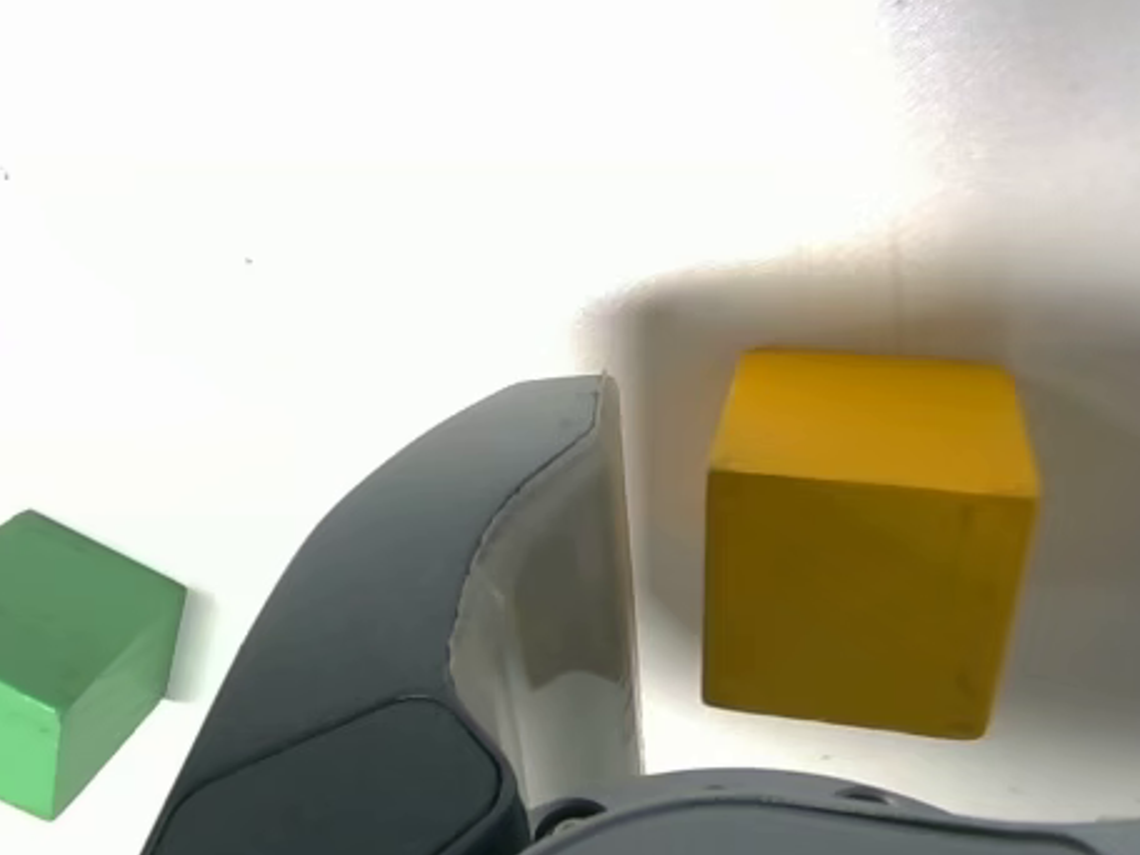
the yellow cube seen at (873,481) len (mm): 54
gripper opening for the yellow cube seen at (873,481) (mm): 39
